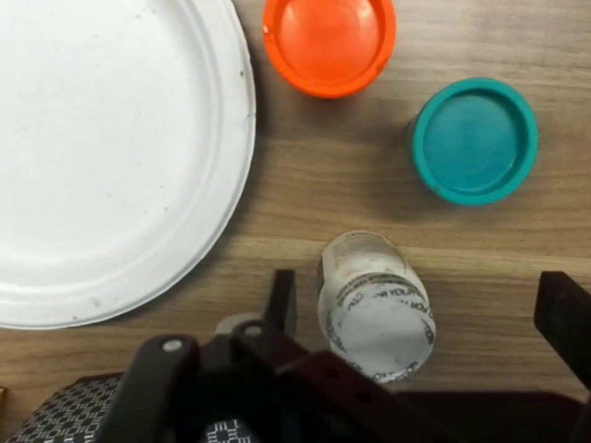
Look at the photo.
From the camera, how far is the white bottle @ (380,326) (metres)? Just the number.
0.161

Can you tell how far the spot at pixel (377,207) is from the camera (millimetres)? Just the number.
238

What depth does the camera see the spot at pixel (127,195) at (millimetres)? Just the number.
240

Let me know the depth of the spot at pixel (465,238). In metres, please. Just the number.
0.238

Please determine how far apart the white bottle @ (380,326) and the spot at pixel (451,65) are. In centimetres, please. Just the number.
14.1

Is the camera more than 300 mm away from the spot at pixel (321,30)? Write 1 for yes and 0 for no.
0

